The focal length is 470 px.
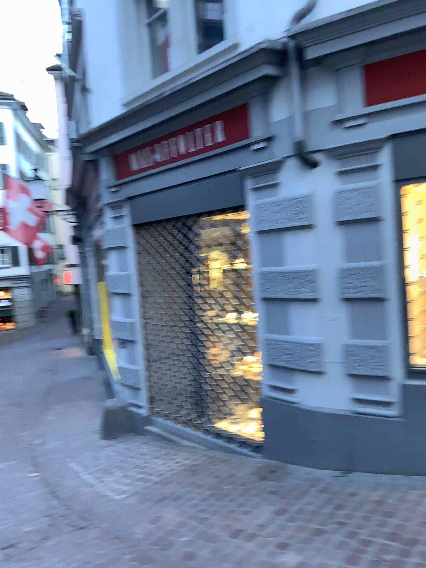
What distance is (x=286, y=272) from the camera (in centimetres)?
363

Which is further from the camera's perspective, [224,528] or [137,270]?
[137,270]

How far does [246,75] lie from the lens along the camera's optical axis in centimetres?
348

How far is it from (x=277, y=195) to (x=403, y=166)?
93cm

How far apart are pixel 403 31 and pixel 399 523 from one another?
2876 mm

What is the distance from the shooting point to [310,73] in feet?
10.9

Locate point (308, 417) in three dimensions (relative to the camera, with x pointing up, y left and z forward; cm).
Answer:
(-106, -73, 360)

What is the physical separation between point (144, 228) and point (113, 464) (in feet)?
7.43

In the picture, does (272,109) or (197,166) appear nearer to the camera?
(272,109)

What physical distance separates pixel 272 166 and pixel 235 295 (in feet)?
4.10

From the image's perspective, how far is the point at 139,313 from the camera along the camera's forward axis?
16.2ft

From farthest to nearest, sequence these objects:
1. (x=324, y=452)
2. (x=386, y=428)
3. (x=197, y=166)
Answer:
(x=197, y=166), (x=324, y=452), (x=386, y=428)

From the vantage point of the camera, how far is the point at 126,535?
120 inches

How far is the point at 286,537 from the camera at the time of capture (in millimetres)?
2709

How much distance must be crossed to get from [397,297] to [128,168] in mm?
3028

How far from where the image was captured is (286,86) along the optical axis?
350 cm

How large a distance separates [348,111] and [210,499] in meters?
2.85

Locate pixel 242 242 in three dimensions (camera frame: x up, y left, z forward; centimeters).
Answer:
(32, -27, 425)

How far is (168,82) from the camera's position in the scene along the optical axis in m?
4.38

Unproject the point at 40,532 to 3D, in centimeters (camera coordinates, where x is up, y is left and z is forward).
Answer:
(-174, 118, 324)

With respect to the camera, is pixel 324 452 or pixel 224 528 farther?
pixel 324 452

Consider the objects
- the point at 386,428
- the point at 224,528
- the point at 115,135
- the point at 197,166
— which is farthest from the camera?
the point at 115,135

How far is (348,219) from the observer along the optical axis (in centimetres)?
332
